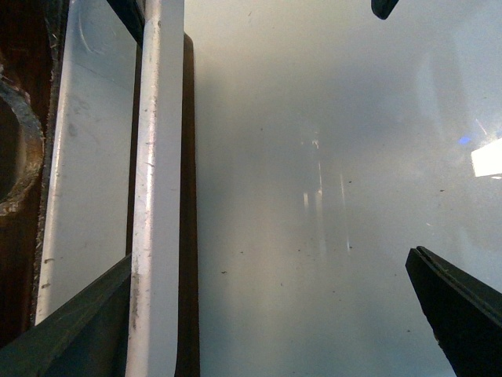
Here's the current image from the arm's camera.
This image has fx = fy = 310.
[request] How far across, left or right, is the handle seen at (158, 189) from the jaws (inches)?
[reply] left 1.3
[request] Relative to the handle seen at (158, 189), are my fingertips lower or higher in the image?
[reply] lower
